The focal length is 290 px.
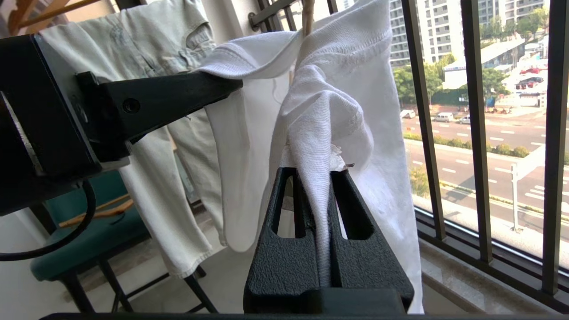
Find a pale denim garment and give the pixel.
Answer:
(193,142)

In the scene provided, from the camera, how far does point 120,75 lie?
806 millimetres
